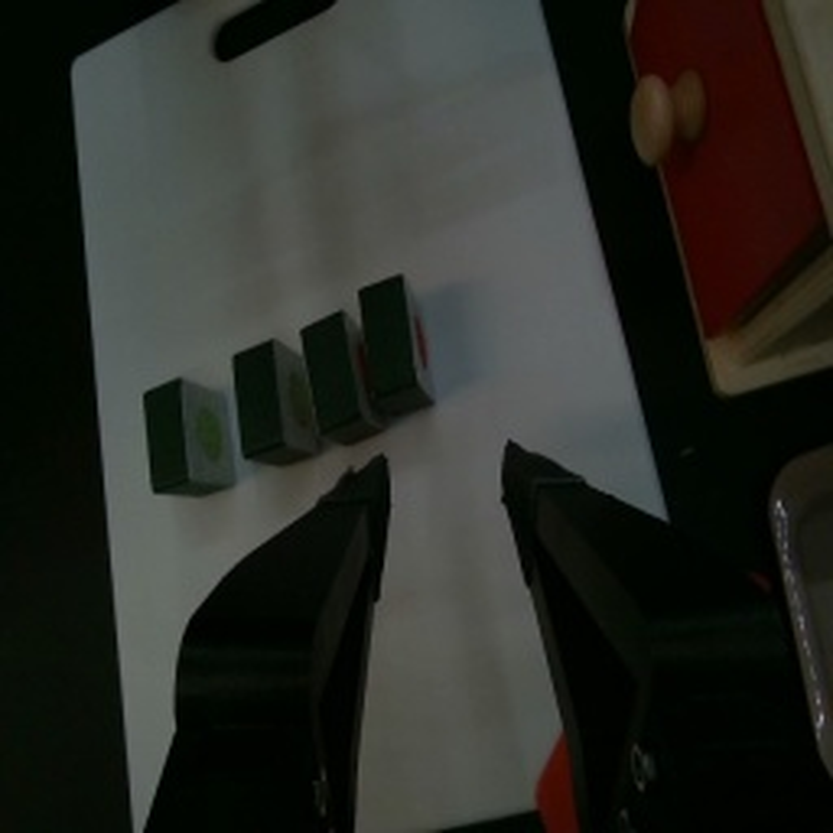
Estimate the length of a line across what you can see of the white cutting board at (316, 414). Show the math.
Actual span ~ 27.0 cm
Edges: (101, 432), (633, 388)
Span in the image = sqrt((633 - 101)**2 + (432 - 388)**2) = 534 px
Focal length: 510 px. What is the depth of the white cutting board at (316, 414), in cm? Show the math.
Distance = focal length * actual span / span in the image = 510 * 27.0 / 534 = 25.8 cm
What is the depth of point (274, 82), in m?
0.274
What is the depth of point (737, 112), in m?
0.154
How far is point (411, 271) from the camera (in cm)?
24.4
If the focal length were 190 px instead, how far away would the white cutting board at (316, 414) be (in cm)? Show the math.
Distance = focal length * actual span / span in the image = 190 * 27.0 / 534 = 9.6 cm
